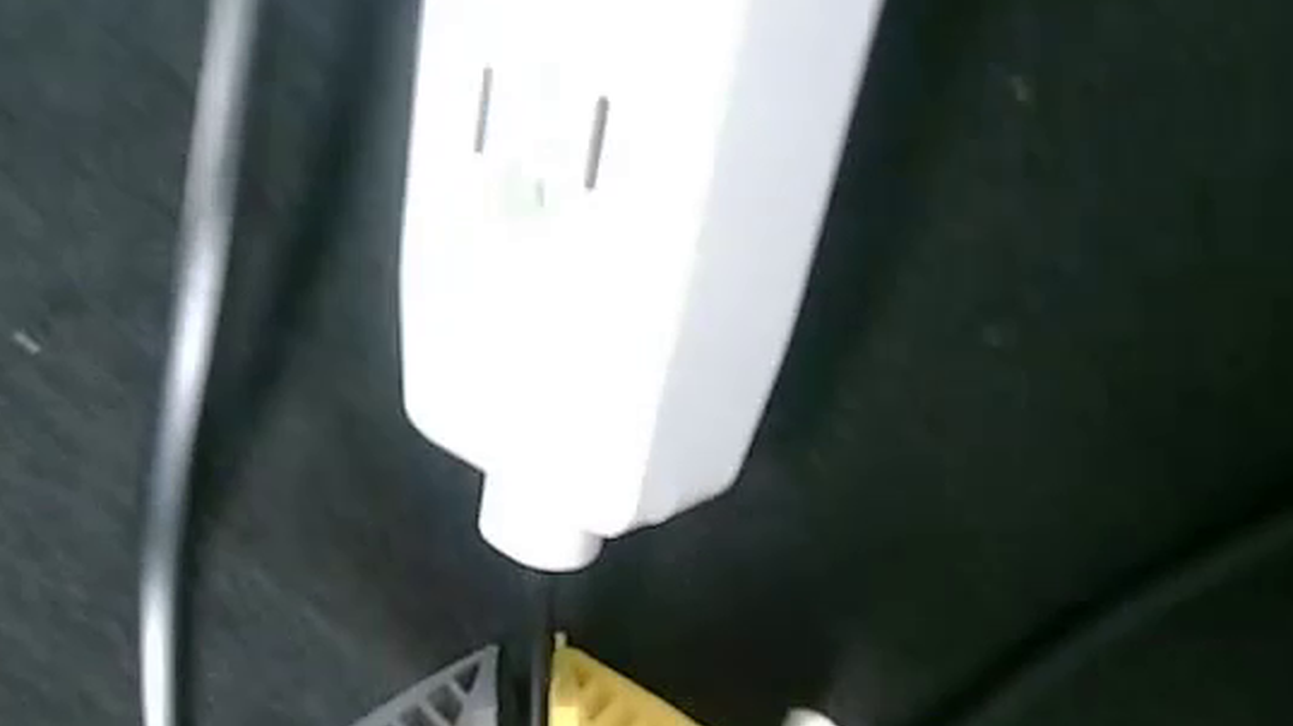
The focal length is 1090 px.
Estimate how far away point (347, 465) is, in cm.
10.6
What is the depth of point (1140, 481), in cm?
10.1
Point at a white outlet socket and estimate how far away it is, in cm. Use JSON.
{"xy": [623, 215], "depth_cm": 8.0}
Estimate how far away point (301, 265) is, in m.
0.100
